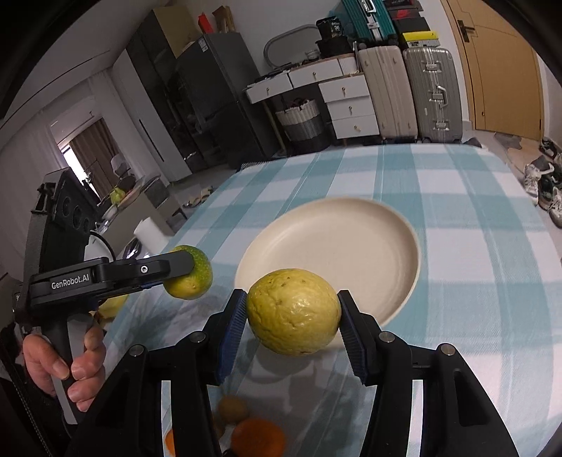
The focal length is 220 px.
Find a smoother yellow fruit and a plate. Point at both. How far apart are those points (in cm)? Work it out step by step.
Smoother yellow fruit: pixel (293, 310), depth ≈ 9.2 cm
Plate: pixel (337, 242), depth ≈ 25.6 cm
Gap across the image ≈ 6.2 cm
Depth gap = 25.6 - 9.2 = 16.4 cm
Total distance = sqrt(gap across the image^2 + depth gap^2) = sqrt(6.2^2 + 16.4^2) = 17.5 cm
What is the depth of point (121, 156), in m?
2.555
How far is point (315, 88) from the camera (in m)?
1.539
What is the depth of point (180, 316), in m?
0.262
